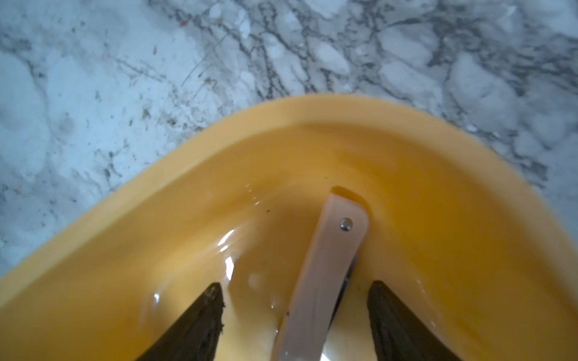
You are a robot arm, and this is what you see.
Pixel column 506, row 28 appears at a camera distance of 9.6 centimeters.
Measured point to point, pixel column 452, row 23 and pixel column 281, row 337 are 16.7 centimeters apart.
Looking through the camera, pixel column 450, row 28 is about 9.8 centimeters away.
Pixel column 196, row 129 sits 11.0 centimeters from the camera.
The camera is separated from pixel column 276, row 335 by 10.5 centimeters.
